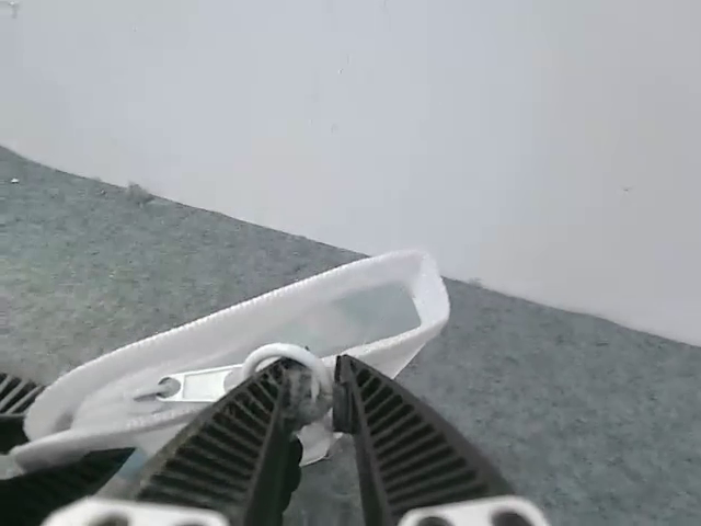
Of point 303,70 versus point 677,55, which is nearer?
point 677,55

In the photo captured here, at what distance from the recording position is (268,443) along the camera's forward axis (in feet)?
0.312

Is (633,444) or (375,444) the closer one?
(375,444)

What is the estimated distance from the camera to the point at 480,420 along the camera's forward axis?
1.177 feet

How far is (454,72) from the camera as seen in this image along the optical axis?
1.306ft

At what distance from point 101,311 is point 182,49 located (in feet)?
0.813

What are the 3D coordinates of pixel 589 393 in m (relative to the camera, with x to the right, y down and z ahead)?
(0.179, 0.102, 0.388)

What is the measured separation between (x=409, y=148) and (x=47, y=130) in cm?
42.5

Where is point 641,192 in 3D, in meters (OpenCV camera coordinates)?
(0.225, -0.057, 0.397)

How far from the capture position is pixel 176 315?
1.363 ft

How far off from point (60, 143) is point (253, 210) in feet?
0.812

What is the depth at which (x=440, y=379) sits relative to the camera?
1.267 ft

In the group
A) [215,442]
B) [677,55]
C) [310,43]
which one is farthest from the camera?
[310,43]

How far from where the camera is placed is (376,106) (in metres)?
0.435

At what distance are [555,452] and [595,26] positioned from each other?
29.8 cm

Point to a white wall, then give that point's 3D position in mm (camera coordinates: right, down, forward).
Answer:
[438,132], at (68, -114, 429)

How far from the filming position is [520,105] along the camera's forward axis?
39.4 centimetres

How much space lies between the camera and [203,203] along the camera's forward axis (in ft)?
1.817
